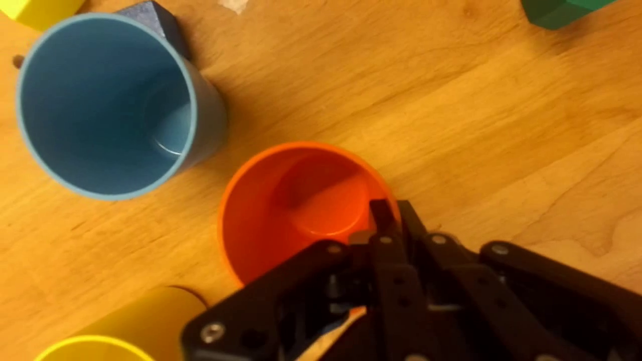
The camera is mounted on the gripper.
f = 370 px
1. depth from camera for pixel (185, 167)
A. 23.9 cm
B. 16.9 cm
B
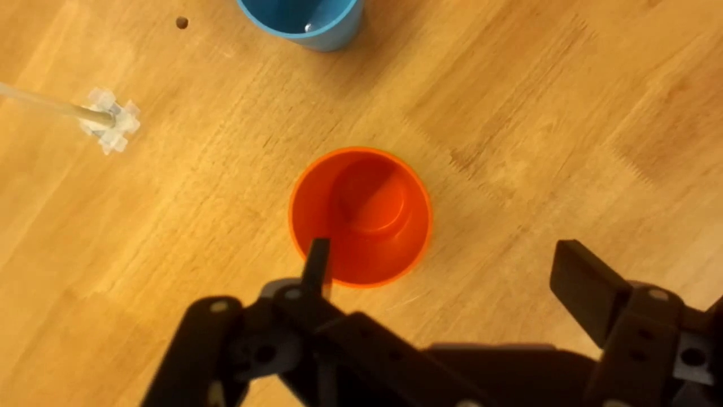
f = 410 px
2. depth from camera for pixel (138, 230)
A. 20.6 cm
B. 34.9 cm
B
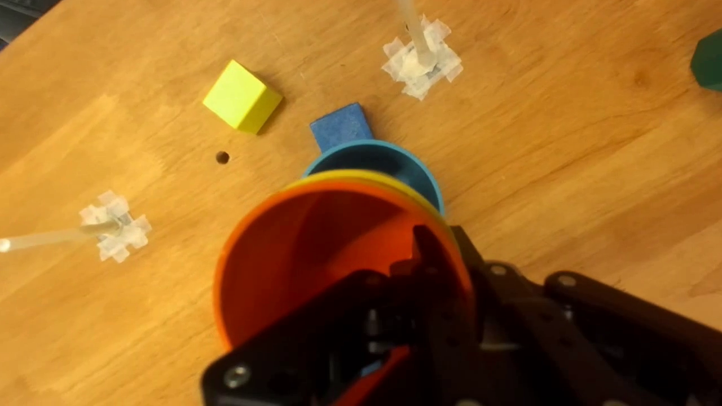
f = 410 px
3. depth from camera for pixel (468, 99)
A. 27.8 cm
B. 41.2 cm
A
